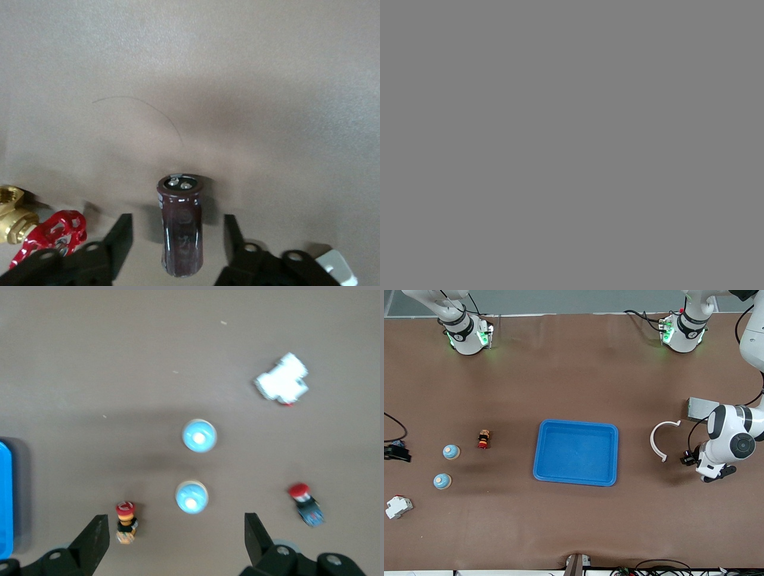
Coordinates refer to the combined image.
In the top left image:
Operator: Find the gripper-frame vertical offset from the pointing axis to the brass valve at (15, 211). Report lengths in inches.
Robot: up 0.6 inches
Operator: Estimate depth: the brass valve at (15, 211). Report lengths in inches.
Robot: approx. 6.3 inches
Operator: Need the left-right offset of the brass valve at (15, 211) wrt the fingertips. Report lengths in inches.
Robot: left 4.5 inches
